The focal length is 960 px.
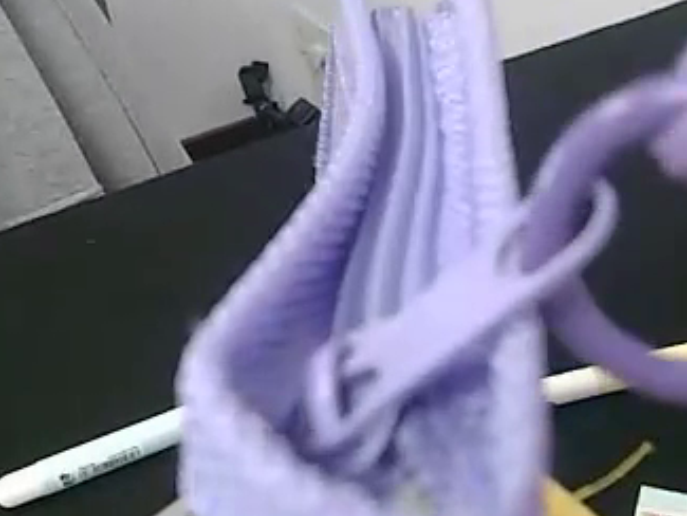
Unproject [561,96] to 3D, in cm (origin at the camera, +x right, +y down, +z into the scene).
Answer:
(11.9, -8.8, 51.5)

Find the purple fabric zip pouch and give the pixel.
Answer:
[394, 383]

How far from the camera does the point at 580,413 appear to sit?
0.34 m

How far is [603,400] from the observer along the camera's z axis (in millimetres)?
348

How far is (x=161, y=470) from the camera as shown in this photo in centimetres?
35.3

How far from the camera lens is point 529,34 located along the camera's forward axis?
1239 mm

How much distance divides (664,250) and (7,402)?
275mm

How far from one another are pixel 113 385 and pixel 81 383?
0.01 m

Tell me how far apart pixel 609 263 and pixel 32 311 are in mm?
251

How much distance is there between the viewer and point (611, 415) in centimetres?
34.2

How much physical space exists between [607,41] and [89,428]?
36.4cm

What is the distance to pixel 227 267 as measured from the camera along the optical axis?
0.44 metres

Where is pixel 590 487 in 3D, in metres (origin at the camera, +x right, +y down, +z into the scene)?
(0.081, 0.075, 0.318)

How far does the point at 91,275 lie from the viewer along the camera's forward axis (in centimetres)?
44.8

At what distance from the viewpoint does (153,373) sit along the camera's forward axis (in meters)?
0.39
